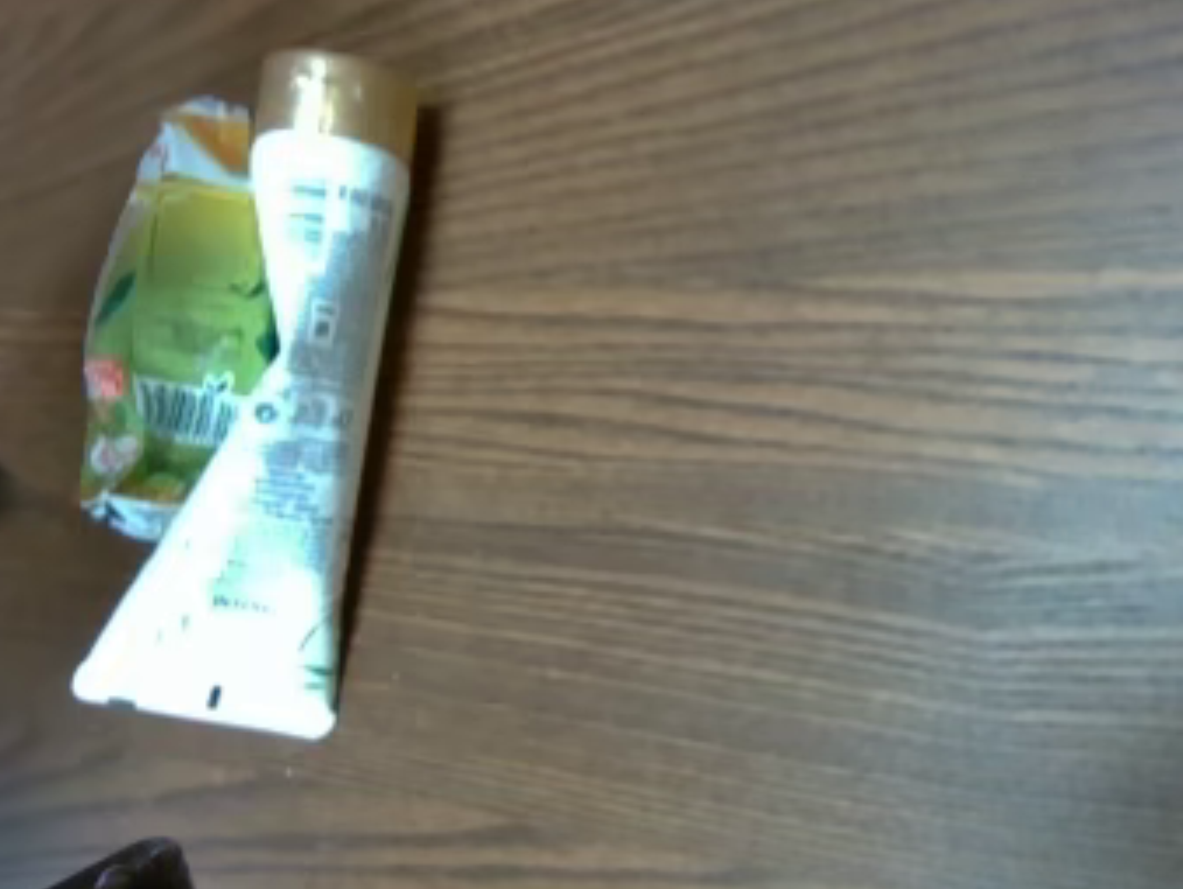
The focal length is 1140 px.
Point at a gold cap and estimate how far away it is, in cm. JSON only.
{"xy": [337, 92], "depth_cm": 33.8}
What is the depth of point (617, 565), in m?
0.336
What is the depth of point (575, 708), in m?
0.338
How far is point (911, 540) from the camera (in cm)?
30.1
